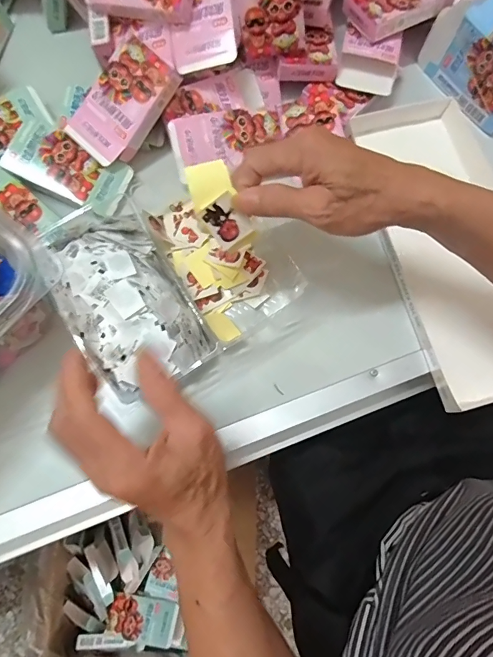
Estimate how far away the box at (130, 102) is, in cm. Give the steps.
Edge pixels: (156, 54), (90, 155)
Actual size ~ 12.4 cm
Size in pixels = sqrt((156 - 90)**2 + (155 - 54)**2) = 121 px
Focal length ~ 410 px
Distance = focal length * actual size / size in pixels = 410 * 12.4 / 121 = 42.0 cm
